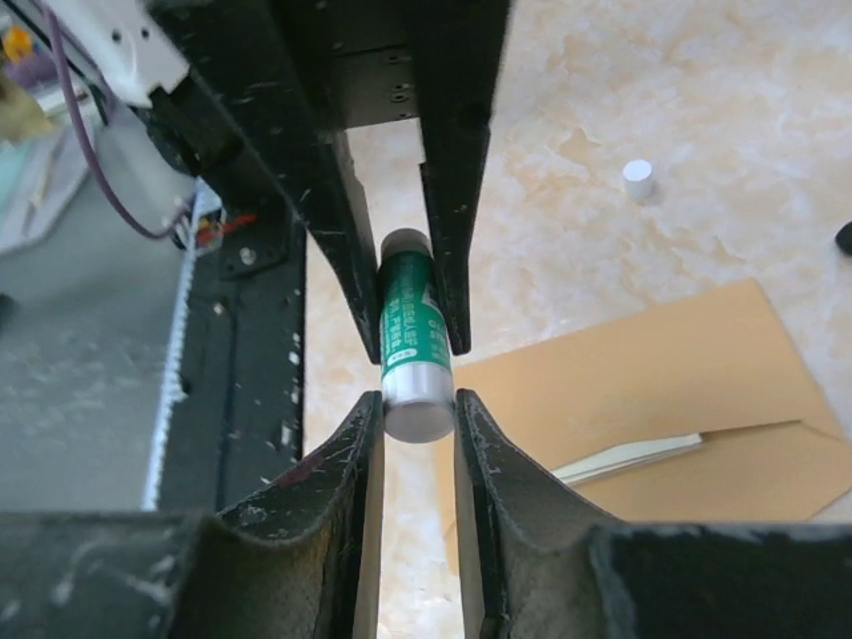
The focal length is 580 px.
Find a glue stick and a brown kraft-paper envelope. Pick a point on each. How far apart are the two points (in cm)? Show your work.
Glue stick: at (412, 322), depth ~ 15.9 cm
Brown kraft-paper envelope: at (686, 369), depth ~ 33.7 cm
Difference across the image ~ 15.5 cm
Depth difference = 33.7 - 15.9 = 17.8 cm
Distance = sqrt(difference across the image**2 + depth difference**2) = sqrt(15.5**2 + 17.8**2) = 23.6 cm
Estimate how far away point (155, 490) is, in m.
0.43
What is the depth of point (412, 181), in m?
0.50
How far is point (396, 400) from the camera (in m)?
0.14
